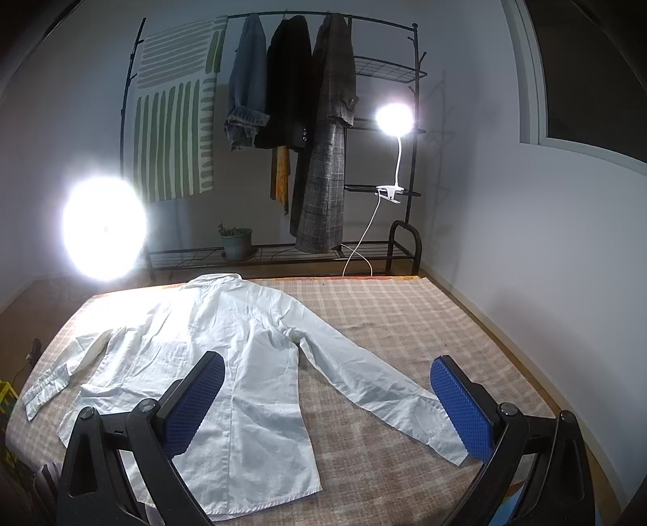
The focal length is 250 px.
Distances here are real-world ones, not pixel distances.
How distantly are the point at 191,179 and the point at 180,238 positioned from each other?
73.2cm

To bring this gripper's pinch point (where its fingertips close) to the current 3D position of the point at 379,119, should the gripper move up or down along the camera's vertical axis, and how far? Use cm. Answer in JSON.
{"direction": "up", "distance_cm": 60.7}

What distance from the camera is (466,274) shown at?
120.9 cm

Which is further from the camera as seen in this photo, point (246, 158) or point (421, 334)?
point (246, 158)

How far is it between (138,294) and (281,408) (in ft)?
1.897

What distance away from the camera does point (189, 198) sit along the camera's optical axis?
1.393 meters

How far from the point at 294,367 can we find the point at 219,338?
0.562 ft

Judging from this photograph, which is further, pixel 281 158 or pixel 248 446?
pixel 281 158

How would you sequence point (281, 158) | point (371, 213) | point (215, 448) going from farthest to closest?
point (371, 213) → point (281, 158) → point (215, 448)

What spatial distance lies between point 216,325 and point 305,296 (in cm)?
23.4

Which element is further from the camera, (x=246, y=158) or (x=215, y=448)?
(x=246, y=158)

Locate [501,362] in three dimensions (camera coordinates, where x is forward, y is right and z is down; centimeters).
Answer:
(41.2, 37.3, 17.1)

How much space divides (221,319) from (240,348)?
0.120 meters

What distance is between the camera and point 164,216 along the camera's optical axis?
1389 millimetres

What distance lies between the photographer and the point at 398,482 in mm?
226

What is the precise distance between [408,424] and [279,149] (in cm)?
99.0

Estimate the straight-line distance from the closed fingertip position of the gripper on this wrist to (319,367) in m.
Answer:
0.302

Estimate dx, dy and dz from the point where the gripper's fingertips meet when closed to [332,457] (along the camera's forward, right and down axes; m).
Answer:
(0.134, 0.008, 0.190)

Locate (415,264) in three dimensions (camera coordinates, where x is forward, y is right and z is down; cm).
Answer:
(113.5, 42.9, -7.8)

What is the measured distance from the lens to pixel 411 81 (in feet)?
2.936

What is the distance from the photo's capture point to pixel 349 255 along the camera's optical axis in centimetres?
119.0

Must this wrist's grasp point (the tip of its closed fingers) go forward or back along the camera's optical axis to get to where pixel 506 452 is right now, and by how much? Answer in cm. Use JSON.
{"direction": "back", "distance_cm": 8.6}

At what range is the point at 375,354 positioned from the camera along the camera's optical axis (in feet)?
1.478

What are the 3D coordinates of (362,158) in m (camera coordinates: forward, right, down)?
(1.462, 0.245, -0.792)

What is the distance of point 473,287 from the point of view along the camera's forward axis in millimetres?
1158

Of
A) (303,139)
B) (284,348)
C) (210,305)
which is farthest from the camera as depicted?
(303,139)

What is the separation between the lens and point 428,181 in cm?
148.0
